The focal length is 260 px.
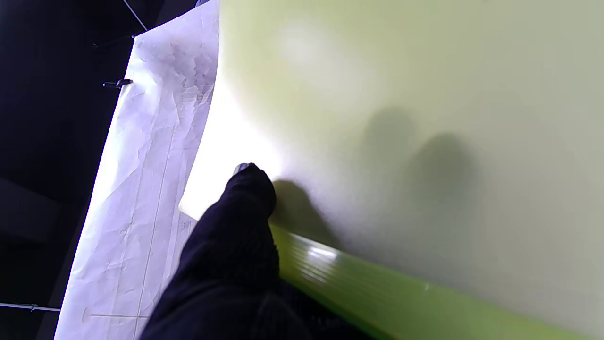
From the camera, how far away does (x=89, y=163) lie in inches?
81.73

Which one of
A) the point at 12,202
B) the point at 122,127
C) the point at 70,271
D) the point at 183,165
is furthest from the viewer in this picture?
the point at 70,271

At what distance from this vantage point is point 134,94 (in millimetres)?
872

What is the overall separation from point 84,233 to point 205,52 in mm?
664

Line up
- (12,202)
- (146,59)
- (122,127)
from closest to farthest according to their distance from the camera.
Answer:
(122,127) → (146,59) → (12,202)

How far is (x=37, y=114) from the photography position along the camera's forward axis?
1.844m

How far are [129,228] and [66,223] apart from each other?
1786 mm

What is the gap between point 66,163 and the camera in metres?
1.950

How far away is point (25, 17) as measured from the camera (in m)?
1.835

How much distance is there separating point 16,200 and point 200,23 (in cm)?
188.4

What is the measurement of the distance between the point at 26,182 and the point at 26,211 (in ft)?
0.642

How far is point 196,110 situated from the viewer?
78.5cm

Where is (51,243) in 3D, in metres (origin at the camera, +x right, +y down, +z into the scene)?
(-1.768, 0.454, 1.830)

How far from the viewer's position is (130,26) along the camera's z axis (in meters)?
2.446

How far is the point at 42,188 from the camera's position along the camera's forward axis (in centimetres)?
182.1

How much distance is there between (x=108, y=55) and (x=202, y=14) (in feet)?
6.646

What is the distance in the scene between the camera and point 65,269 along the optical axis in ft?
6.110

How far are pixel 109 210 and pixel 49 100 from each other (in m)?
1.916

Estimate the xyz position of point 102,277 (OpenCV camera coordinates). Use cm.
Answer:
(-49.7, 24.7, 65.3)

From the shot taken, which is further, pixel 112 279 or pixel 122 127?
pixel 122 127

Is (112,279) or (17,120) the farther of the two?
(17,120)

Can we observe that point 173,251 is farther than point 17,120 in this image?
No

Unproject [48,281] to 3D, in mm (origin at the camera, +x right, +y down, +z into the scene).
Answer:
(-1749, 712, 1788)
